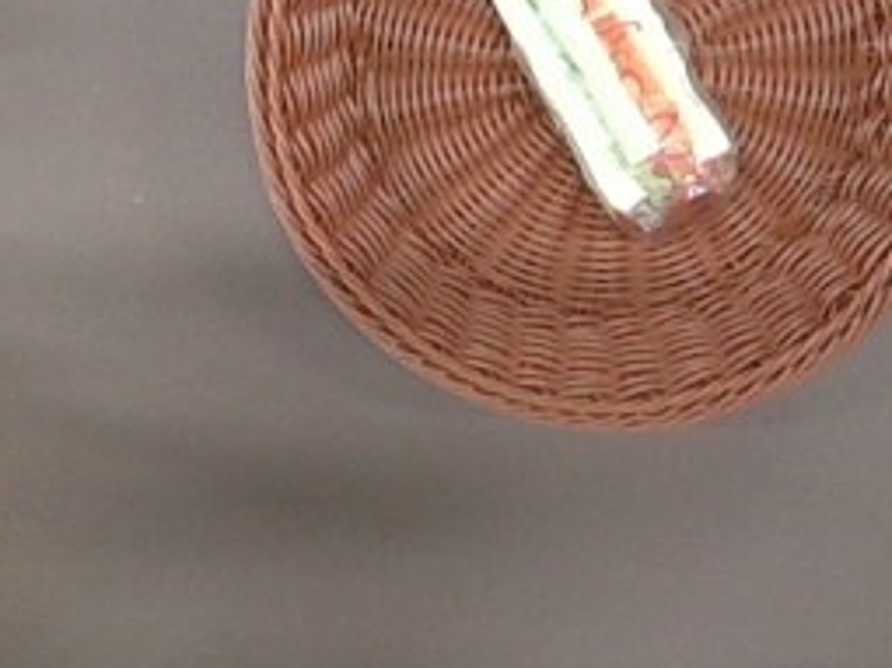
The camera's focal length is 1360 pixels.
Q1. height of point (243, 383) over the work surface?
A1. About 0 millimetres

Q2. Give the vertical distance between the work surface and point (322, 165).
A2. About 36 millimetres

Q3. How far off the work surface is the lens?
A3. About 602 millimetres

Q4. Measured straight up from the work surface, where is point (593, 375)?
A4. About 38 millimetres

